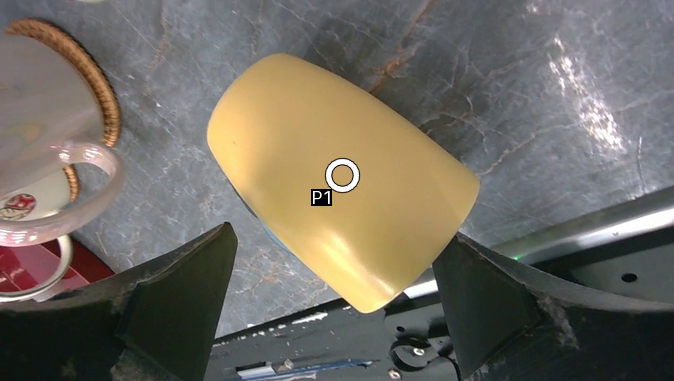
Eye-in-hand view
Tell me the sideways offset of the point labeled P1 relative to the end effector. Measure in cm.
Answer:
Right by 0.4 centimeters.
